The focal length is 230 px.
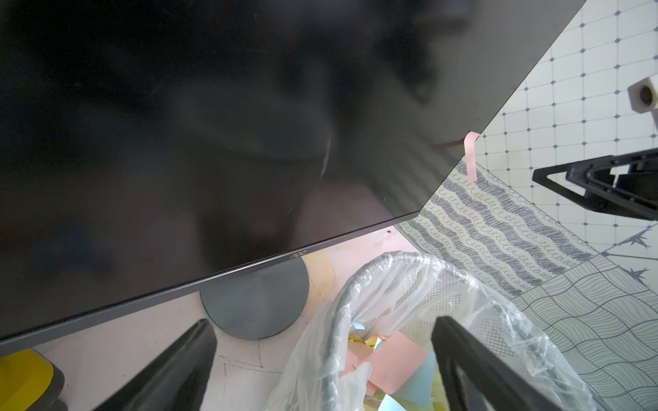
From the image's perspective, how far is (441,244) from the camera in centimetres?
70.8

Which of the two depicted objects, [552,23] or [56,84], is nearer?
[56,84]

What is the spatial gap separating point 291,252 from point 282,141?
152mm

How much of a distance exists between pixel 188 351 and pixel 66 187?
10.1 centimetres

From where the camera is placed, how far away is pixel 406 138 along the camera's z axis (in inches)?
10.16

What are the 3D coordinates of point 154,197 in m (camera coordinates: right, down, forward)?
(-0.103, -0.002, 0.140)

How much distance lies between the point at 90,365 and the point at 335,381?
346 mm

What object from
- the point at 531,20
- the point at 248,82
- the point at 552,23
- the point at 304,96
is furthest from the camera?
the point at 552,23

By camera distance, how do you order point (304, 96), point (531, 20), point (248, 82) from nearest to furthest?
point (248, 82) < point (304, 96) < point (531, 20)

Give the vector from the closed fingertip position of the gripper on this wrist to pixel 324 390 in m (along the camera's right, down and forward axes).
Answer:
(-0.001, 0.054, 0.040)

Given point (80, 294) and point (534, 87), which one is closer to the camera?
point (80, 294)

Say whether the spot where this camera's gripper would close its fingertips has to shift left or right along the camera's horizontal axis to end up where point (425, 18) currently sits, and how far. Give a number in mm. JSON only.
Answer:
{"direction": "right", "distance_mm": 72}

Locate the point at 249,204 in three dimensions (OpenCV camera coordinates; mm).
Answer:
(-62, 3, 189)

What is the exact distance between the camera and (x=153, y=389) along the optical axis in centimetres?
6.3

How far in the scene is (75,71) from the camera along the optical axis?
0.291 ft

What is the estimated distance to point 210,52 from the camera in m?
0.11

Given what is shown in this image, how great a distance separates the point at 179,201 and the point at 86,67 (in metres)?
0.08

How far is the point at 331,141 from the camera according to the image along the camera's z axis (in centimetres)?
19.4

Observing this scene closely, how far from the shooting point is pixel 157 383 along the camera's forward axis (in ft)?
0.21

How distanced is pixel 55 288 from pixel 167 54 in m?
0.15

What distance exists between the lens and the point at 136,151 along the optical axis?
119mm

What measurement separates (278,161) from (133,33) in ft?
0.33

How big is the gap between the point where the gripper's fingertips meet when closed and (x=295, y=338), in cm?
35.0

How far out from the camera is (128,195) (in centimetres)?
13.0

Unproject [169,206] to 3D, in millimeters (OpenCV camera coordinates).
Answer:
(-100, 3, 149)

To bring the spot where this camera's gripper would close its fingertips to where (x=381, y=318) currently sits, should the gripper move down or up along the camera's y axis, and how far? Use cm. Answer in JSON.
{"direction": "down", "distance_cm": 8.6}

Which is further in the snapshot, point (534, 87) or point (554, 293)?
point (554, 293)
